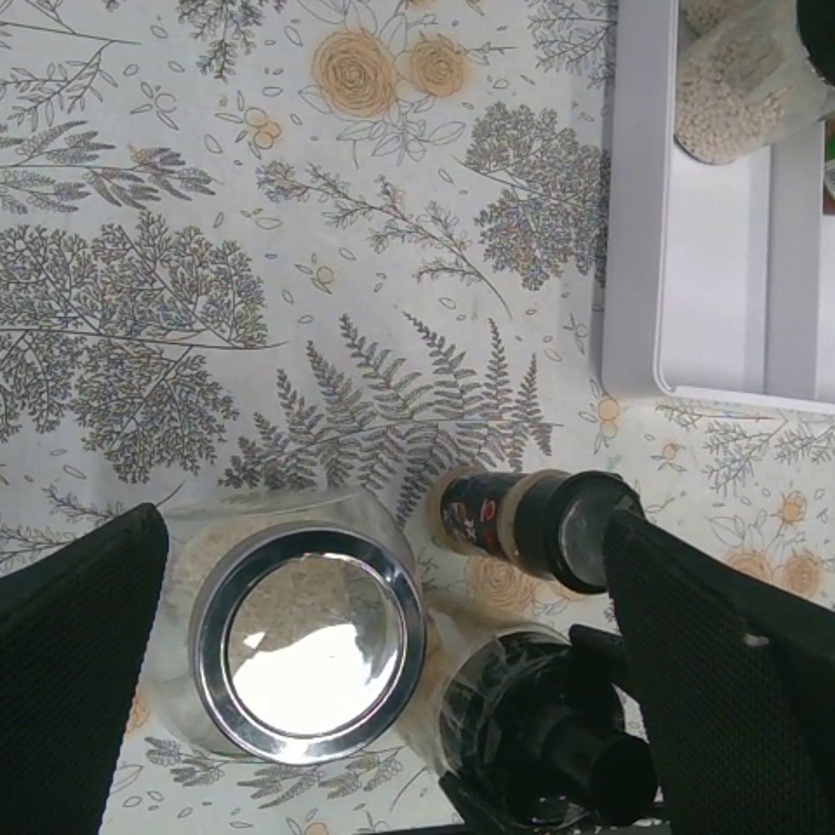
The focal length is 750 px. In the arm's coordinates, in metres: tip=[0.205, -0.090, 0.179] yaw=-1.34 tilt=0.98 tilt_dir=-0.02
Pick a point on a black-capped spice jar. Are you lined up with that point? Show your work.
Black-capped spice jar: at (526, 521)
Where the gripper would land if lowered vertically: (244, 492)
Offset right in the picture ≈ 0.082 m
Offset up in the picture ≈ -0.007 m
Picture right, in the arm's axes = (cos(yaw), sin(yaw)) = (cos(-1.34), sin(-1.34)) = (0.229, -0.973)
Picture up, in the arm's axes = (-sin(yaw), cos(yaw)) = (0.973, 0.229)
Move = offset right × picture right + offset up × picture up = 0.082 × (0.229, -0.973) + (-0.007) × (0.973, 0.229) = (0.012, -0.081) m
Goal = tip + move = (0.205, -0.090) + (0.012, -0.081) = (0.217, -0.171) m
Length of the move = √(0.012² + (-0.081)²) = 0.082 m
Lined up (within 0.02 m)? 0.082 ≥ 0.02, so no
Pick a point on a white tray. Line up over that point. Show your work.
White tray: at (787, 308)
Where the gripper would land if lowered vertically: (244, 492)
Offset right in the picture ≈ 0.282 m
Offset up in the picture ≈ 0.097 m
Picture right, in the arm's axes = (cos(yaw), sin(yaw)) = (cos(-1.34), sin(-1.34)) = (0.229, -0.973)
Picture up, in the arm's axes = (-sin(yaw), cos(yaw)) = (0.973, 0.229)
Move = offset right × picture right + offset up × picture up = 0.282 × (0.229, -0.973) + 0.097 × (0.973, 0.229) = (0.159, -0.252) m
Goal = tip + move = (0.205, -0.090) + (0.159, -0.252) = (0.364, -0.342) m
Length of the move = √(0.159² + (-0.252)²) = 0.298 m
Lined up before moving (within 0.02 m)? 0.298 ≥ 0.02, so no
